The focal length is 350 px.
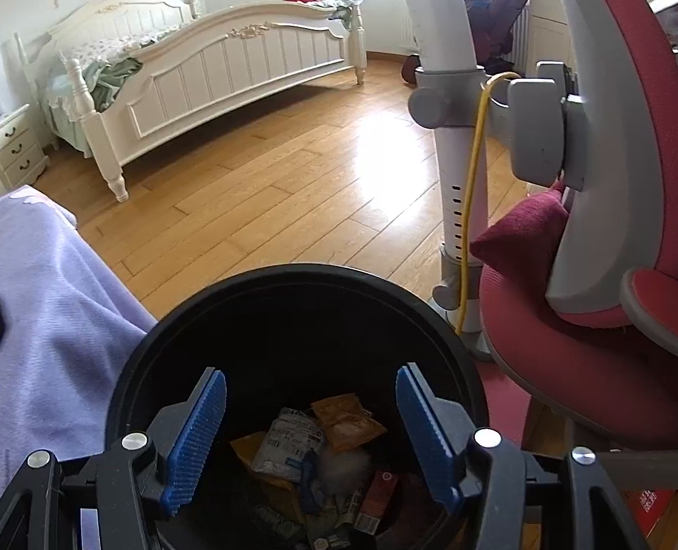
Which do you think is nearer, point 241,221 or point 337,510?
point 337,510

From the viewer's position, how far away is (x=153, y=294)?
0.916 meters

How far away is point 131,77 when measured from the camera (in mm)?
1120

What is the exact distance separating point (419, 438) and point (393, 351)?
0.226m

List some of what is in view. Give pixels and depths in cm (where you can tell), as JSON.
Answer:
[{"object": "red-and-grey swivel chair", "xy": [657, 249]}, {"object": "round black plastic bin", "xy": [296, 305], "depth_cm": 32.3}, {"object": "small red carton", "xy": [378, 497], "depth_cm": 37.3}, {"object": "orange crinkled packet", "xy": [347, 421], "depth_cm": 39.6}, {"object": "white printed wrapper", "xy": [288, 446], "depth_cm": 39.9}]

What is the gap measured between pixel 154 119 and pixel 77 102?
0.404 meters

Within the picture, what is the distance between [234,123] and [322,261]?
4.488 ft

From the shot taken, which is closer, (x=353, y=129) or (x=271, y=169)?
(x=271, y=169)

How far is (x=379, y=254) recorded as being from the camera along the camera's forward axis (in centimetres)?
98.6

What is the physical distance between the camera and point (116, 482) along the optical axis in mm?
51

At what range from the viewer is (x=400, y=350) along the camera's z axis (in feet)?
0.995

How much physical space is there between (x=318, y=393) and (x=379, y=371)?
4.24 inches

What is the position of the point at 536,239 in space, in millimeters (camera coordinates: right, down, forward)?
(217, -40, 333)

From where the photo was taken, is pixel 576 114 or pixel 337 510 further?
pixel 337 510

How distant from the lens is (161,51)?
1162 mm

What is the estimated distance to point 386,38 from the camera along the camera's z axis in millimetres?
2762

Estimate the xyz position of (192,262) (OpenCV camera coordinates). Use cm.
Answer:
(-45.1, -4.2, 100.5)

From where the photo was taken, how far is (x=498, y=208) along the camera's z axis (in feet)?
3.713
